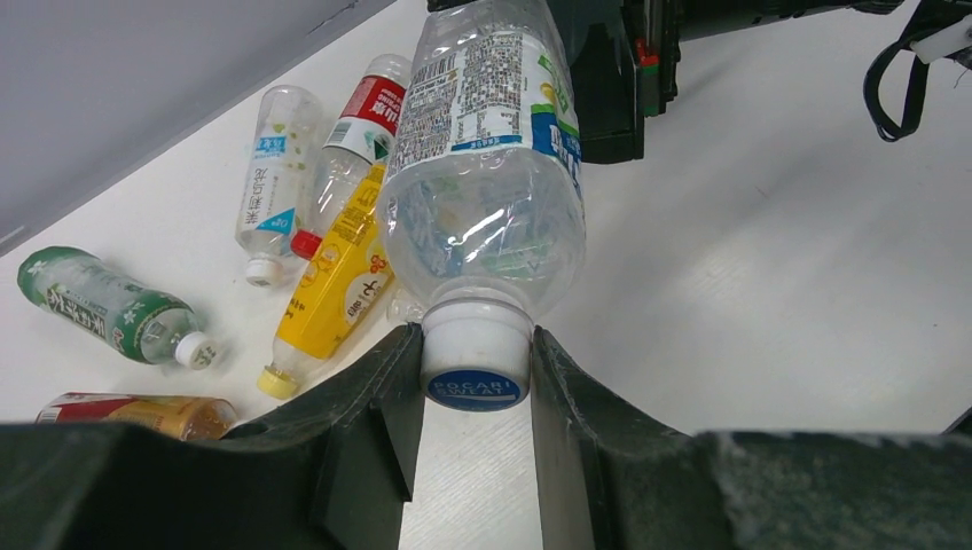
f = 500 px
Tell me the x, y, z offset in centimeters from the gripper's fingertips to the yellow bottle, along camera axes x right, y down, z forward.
(-11.7, -1.9, 26.1)
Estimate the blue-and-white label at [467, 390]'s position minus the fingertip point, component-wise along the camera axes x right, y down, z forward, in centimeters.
(-0.2, 1.3, -1.7)
